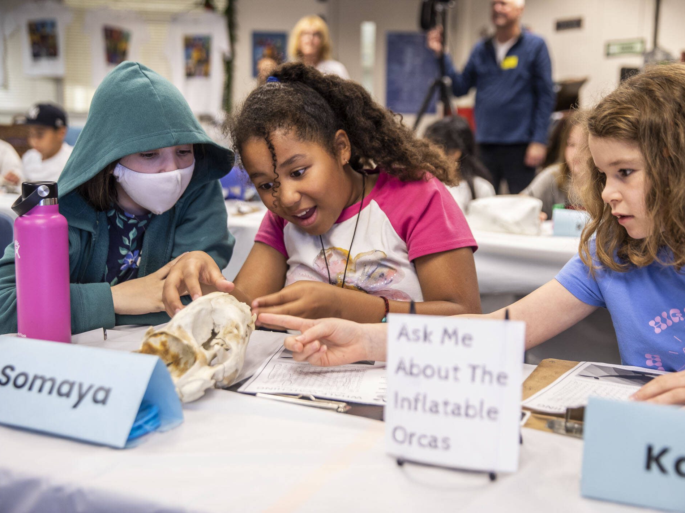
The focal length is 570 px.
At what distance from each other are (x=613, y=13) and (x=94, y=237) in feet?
17.3

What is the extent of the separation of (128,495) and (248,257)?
0.85 m

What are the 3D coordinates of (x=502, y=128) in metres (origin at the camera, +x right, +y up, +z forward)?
(1.00, 0.80, 3.56)

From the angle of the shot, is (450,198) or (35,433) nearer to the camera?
(35,433)

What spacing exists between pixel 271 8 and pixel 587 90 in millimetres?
3134

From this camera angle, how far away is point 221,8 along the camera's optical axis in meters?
5.56

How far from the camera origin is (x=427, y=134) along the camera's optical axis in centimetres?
310

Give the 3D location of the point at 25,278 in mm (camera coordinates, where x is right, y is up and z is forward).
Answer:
(-453, -31, 823)

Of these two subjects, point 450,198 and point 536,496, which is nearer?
point 536,496

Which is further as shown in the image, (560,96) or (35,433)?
(560,96)

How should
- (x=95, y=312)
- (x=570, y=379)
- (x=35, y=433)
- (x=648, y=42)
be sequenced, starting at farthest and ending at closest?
1. (x=648, y=42)
2. (x=95, y=312)
3. (x=570, y=379)
4. (x=35, y=433)

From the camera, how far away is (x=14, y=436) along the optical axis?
629 millimetres

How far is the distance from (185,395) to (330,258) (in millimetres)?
599

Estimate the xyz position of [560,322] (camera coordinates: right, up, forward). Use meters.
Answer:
(0.40, -0.12, 1.04)

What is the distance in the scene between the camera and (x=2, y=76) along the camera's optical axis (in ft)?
17.7

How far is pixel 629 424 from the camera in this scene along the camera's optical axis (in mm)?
518

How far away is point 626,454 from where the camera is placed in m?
0.51

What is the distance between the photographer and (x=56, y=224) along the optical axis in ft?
2.68

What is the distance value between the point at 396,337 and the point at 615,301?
0.60 metres

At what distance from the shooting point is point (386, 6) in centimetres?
571

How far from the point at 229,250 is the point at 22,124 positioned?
194 inches

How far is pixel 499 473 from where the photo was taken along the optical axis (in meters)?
0.56

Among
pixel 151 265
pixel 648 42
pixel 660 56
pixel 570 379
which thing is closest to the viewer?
pixel 570 379
